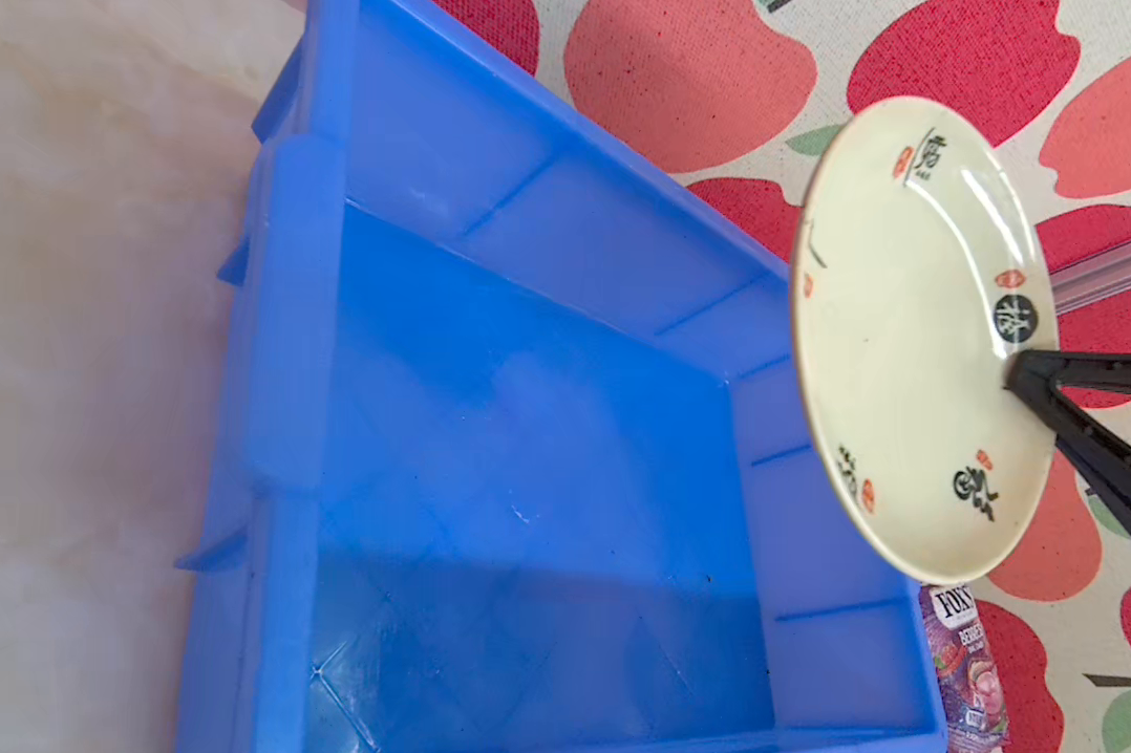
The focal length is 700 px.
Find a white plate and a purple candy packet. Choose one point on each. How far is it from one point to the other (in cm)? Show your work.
White plate: at (918, 277), depth: about 25.6 cm
Purple candy packet: at (967, 674), depth: about 59.9 cm
Difference across the image: about 33.0 cm
Depth difference = 59.9 - 25.6 = 34.3 cm
Distance = sqrt(difference across the image^2 + depth difference^2) = sqrt(33.0^2 + 34.3^2) = 47.6 cm
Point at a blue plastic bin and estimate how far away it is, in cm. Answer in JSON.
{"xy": [555, 614], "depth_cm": 32.3}
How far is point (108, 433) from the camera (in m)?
0.22
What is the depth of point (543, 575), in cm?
32.5
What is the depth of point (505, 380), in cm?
34.3
